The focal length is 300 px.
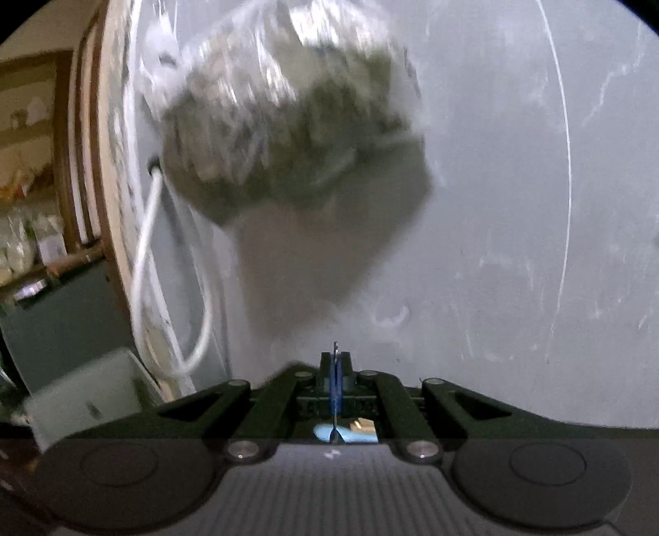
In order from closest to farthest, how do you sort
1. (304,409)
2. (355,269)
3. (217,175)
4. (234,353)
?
1. (304,409)
2. (217,175)
3. (355,269)
4. (234,353)

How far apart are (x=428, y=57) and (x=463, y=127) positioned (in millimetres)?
85

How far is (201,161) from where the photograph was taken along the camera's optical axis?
238mm

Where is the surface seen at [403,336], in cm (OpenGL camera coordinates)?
(8.7, -6.4, -37.1)

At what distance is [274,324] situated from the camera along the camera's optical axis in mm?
500

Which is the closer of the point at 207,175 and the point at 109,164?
the point at 207,175

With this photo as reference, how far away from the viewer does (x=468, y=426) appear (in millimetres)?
62

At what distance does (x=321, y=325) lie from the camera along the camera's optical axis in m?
0.441

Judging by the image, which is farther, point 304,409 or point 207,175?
point 207,175

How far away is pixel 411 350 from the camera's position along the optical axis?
37.1 cm

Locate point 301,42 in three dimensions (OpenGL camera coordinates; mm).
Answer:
(-25, 185, -179)

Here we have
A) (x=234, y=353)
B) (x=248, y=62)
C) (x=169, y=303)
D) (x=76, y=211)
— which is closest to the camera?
(x=248, y=62)

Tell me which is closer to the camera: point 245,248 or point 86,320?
point 245,248

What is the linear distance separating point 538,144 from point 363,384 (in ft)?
0.892

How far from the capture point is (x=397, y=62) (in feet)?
0.608

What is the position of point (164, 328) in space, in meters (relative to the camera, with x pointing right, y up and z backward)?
(-0.339, -0.089, -0.541)

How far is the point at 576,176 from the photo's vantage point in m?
0.205

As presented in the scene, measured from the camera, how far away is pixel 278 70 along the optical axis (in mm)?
191

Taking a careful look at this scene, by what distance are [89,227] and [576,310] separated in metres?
1.716

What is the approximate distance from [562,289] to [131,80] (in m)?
0.733

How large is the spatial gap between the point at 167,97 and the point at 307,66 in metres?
0.133

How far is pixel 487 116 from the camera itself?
233 millimetres

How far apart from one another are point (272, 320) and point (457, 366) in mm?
300
